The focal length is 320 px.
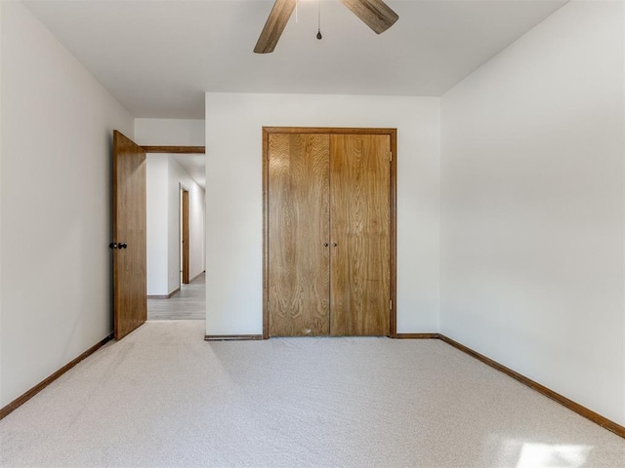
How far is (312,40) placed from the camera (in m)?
2.33

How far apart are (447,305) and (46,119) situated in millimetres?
3591

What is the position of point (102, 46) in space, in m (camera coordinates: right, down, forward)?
(-1.54, -1.38, 2.38)

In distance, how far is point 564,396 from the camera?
195cm

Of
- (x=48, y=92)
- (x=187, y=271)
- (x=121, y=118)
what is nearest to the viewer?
(x=48, y=92)

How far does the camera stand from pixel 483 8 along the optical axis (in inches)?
78.4

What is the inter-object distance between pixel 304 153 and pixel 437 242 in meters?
1.61

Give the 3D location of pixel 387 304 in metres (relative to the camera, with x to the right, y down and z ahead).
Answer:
(0.74, 0.71, 3.24)

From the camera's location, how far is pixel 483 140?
2.64 meters

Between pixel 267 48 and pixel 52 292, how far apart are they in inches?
86.5

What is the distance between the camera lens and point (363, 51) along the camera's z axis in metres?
2.46

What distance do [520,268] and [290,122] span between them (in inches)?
91.9

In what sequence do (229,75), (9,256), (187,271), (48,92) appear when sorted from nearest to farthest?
(9,256)
(48,92)
(229,75)
(187,271)

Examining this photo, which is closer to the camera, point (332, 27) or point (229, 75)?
point (332, 27)

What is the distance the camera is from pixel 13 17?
1.91 meters

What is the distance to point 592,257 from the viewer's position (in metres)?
1.81

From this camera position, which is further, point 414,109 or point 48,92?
point 414,109

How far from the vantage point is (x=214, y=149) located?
10.3ft

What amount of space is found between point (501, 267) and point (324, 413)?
1681mm

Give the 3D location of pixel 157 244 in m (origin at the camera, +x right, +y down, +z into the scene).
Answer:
(-2.61, 0.17, 5.48)

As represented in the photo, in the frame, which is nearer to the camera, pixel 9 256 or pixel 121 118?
pixel 9 256

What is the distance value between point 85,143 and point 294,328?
2.47m

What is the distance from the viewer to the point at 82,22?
2125 mm
